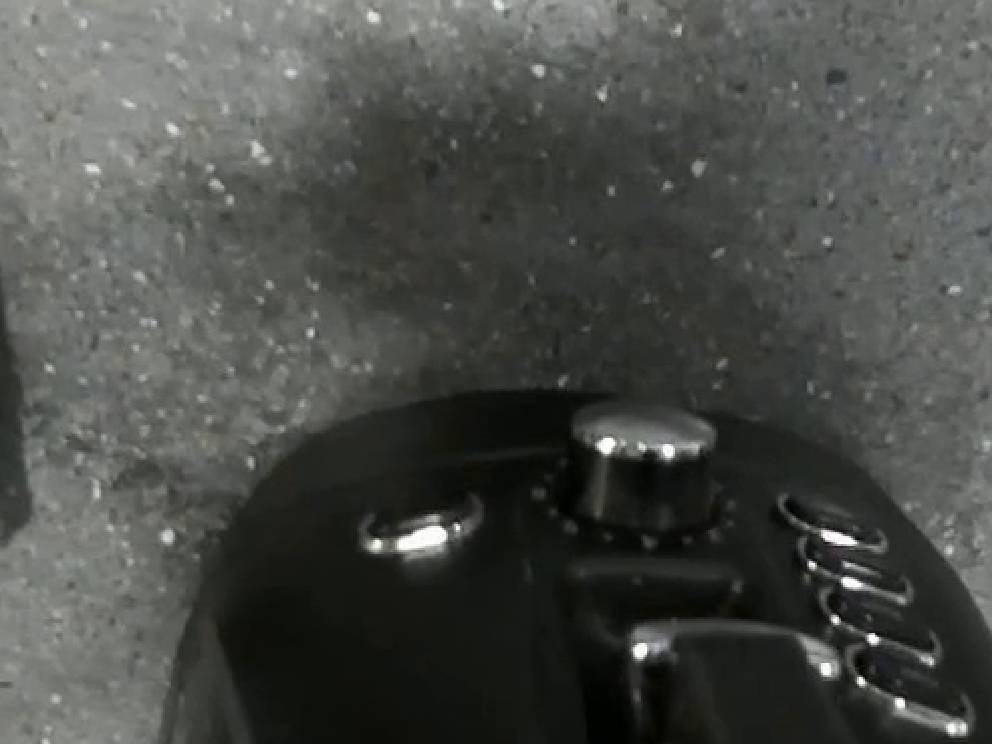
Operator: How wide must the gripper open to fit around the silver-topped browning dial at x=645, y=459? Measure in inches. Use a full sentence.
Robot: The width of the silver-topped browning dial at x=645, y=459 is 0.9 in.
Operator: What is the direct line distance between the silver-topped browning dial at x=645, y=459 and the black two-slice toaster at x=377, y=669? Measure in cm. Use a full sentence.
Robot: The actual distance between the silver-topped browning dial at x=645, y=459 and the black two-slice toaster at x=377, y=669 is close to 5.4 cm.
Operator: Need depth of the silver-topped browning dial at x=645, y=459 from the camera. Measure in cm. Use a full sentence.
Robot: Along the camera's viewing axis, the silver-topped browning dial at x=645, y=459 is 22.9 cm out.
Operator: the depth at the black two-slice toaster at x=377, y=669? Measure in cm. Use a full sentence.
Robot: The black two-slice toaster at x=377, y=669 has a depth from the camera of 21.2 cm.
